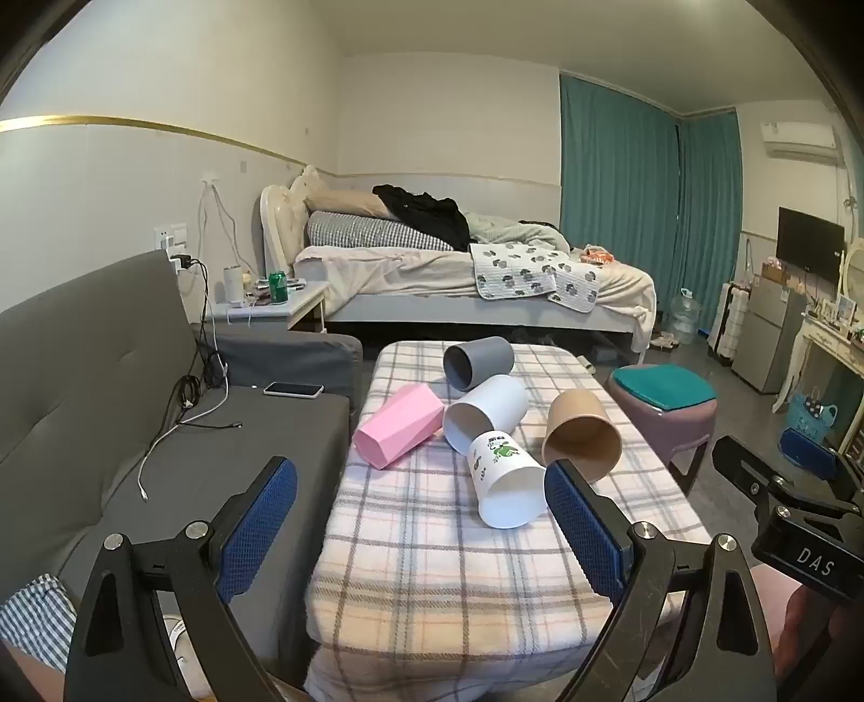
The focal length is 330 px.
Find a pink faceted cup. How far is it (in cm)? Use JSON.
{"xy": [397, 426], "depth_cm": 34.4}
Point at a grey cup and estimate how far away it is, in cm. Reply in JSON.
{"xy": [478, 363], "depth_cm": 48.3}
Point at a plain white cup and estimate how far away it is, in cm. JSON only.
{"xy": [485, 413], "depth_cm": 33.7}
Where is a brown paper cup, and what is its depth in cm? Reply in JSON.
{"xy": [582, 432], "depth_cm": 37.5}
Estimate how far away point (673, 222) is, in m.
2.632
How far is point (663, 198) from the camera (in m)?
2.536
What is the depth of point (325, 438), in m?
0.714
